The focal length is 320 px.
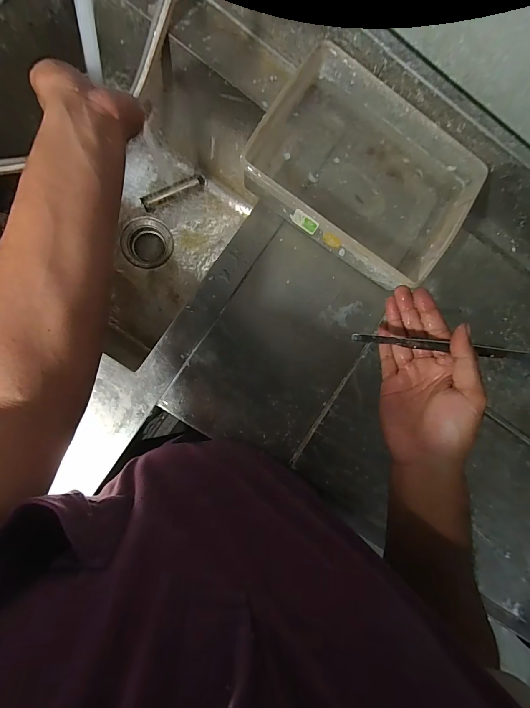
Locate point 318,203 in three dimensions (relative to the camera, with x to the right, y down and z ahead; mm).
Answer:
(74, -211, 449)

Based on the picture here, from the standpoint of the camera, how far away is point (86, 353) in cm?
25.5

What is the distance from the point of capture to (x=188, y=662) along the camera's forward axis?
13.1 centimetres

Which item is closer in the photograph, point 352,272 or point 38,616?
point 38,616

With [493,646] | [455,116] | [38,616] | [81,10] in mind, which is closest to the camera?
[38,616]

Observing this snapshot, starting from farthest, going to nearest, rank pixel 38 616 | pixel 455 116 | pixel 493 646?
pixel 455 116 → pixel 493 646 → pixel 38 616

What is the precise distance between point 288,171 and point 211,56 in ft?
0.61

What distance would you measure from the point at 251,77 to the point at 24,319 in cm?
45.9

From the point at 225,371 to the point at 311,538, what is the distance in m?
0.25

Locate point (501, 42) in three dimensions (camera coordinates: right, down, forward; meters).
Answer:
(0.255, -0.335, 0.346)

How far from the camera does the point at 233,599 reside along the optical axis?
165mm

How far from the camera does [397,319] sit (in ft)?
1.09

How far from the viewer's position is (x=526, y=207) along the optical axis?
0.45 metres

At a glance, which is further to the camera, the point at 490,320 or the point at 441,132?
the point at 490,320

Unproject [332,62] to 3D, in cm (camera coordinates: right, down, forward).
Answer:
(8.5, -37.0, 40.7)

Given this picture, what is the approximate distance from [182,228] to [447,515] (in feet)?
2.32

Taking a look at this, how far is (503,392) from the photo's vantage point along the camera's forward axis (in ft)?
1.54

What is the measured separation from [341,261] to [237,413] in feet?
0.85

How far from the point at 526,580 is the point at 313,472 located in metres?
0.35

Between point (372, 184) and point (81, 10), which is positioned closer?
point (81, 10)

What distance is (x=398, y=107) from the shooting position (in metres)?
0.41

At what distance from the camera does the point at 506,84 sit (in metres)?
0.37

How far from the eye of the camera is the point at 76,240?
0.800 ft
